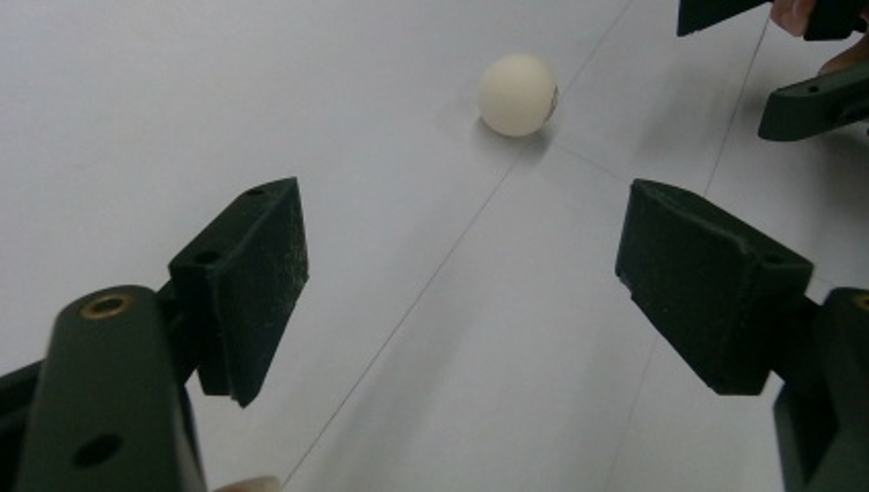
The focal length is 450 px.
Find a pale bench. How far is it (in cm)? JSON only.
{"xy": [205, 93], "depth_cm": 23.3}
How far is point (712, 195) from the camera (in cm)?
23.3
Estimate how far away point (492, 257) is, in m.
0.20
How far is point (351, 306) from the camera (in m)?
0.18
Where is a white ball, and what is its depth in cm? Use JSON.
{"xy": [519, 95], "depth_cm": 20.9}
